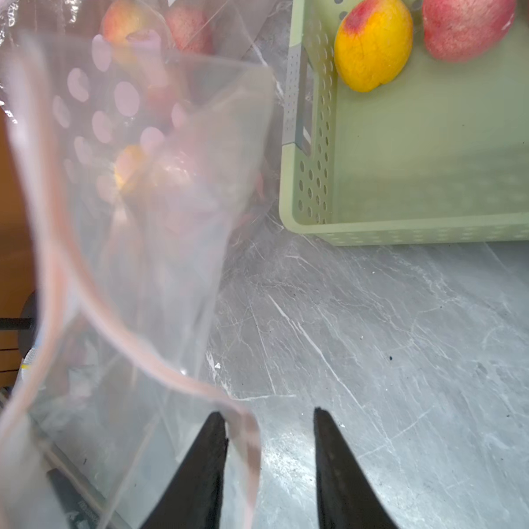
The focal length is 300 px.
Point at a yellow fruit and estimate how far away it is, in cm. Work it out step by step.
Pixel: (373, 42)
Edge pixels: (334, 46), (411, 46)
Span in the image = 411 − 334 = 77 px
Real span ≈ 6.1 cm
Depth = focal length × real span / span in the image = 300 × 6.1 / 77 = 23.8 cm
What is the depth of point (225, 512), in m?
0.284
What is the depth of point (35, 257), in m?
0.532
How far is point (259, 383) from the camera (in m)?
0.290
